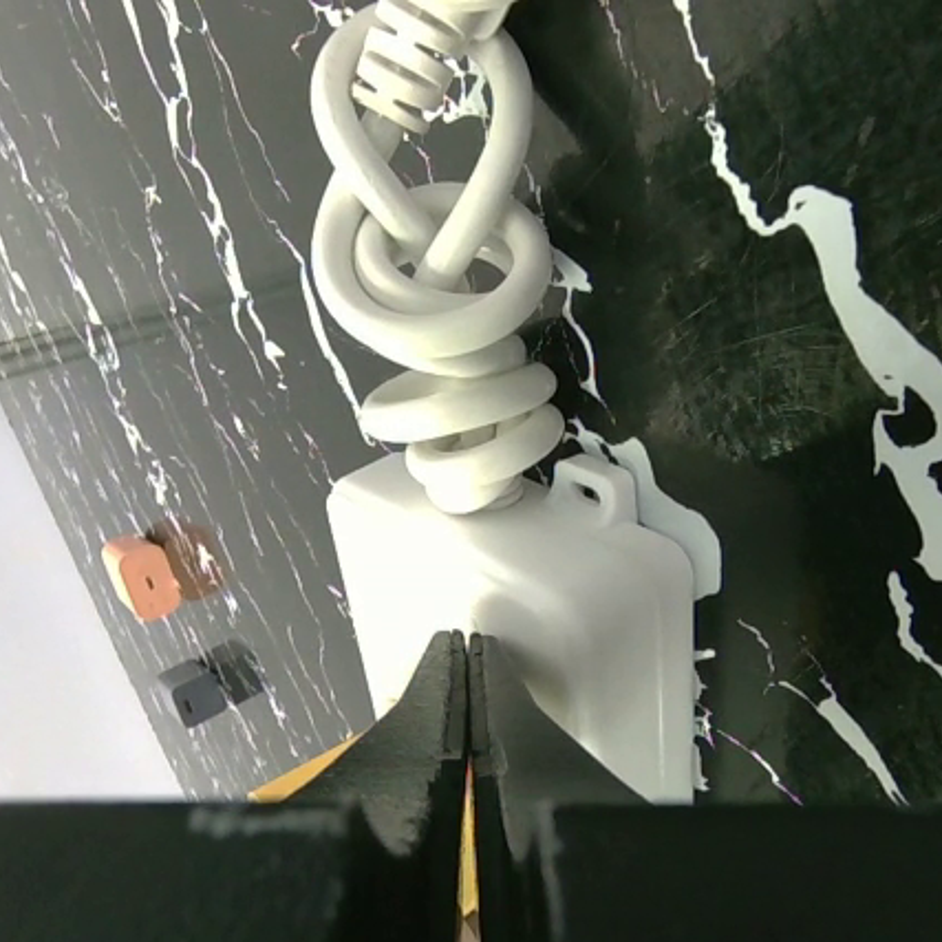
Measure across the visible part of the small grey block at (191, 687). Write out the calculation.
Real span ≈ 3.7 cm
Edge pixels: (181, 665), (208, 721)
Span in the image = √((208 - 181)² + (721 - 665)²) = 62 px
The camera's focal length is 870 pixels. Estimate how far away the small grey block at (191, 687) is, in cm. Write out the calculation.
Distance = focal length · real span / span in the image = 870 · 3.7 / 62 = 51.9 cm
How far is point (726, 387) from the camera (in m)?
0.126
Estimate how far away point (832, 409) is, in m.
0.113
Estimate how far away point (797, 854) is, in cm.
3.3
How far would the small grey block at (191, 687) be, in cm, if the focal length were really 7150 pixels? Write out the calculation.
Distance = focal length · real span / span in the image = 7150 · 3.7 / 62 = 426.7 cm
